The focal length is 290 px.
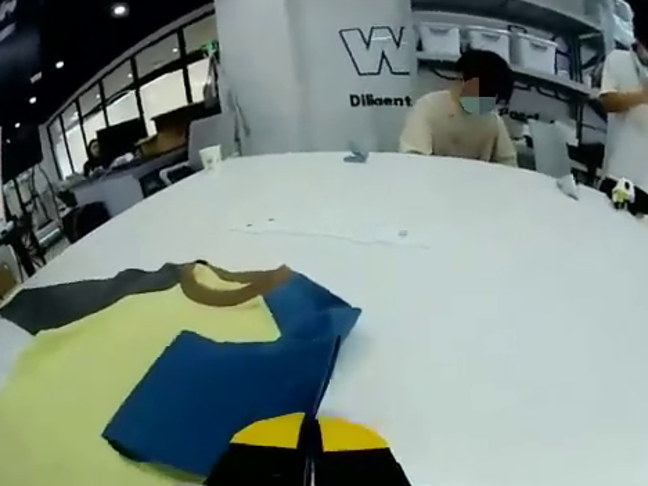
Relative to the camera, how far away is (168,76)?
315.2 centimetres

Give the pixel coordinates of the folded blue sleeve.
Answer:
(223, 395)

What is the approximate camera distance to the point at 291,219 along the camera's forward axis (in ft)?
1.505

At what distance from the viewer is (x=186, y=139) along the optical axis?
7.080 feet

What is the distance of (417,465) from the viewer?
129 millimetres

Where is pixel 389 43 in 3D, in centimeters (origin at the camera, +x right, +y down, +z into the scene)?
(59.1, -173.2, 205.6)

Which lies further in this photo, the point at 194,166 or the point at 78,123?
the point at 78,123

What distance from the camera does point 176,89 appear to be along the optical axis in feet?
10.561

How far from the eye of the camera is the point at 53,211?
9.218 feet

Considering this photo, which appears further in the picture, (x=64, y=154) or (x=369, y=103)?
(x=64, y=154)

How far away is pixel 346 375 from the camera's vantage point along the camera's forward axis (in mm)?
196

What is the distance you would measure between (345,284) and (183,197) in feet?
1.792

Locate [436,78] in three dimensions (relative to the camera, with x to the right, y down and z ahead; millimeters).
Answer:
(946, -1390, 2034)

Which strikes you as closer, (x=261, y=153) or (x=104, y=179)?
(x=104, y=179)

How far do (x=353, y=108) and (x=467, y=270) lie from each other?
2452 millimetres

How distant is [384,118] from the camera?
7.829 ft

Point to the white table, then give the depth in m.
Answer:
(507, 297), 0.256 m

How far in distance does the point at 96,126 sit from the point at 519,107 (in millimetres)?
5927

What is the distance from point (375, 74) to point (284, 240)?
240.9 cm
